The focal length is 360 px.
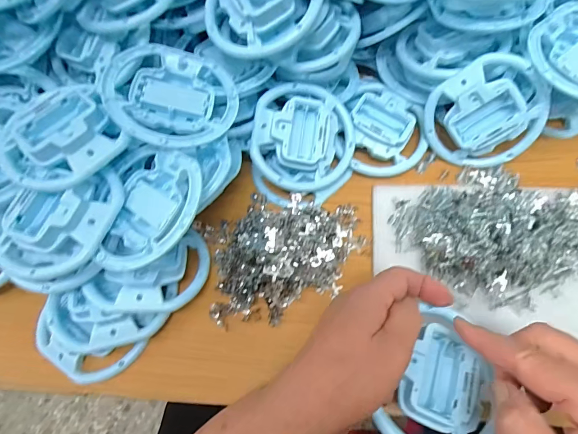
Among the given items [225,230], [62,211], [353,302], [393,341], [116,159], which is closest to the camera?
[393,341]

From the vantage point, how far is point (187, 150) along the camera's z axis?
0.317m

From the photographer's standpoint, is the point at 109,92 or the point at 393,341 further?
the point at 109,92

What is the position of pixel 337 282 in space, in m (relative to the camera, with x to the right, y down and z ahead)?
(0.044, 0.059, 0.326)

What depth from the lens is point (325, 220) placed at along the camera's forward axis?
34.0 centimetres

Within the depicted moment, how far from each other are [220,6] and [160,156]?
0.141 metres

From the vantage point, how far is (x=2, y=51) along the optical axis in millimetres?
322

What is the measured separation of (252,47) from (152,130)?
0.106 m

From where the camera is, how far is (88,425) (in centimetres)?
105.4

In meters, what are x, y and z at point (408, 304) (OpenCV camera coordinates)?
(0.087, 0.064, 0.262)

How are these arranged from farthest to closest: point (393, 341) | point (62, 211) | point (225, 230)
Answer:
point (225, 230) → point (62, 211) → point (393, 341)

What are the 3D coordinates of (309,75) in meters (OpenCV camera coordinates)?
(0.021, -0.140, 0.358)

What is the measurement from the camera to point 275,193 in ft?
1.181

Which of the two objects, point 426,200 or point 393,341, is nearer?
point 393,341

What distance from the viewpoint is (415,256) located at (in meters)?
0.317

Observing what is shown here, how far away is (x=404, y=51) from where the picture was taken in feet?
1.195

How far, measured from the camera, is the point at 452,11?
316 mm

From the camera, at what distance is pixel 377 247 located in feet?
1.080

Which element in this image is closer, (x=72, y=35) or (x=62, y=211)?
(x=62, y=211)

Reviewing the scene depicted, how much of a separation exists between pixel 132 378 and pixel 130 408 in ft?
2.925

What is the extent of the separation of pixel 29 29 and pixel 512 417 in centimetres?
45.7

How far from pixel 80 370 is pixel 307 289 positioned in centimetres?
20.6

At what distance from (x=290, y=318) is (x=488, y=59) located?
0.941 feet
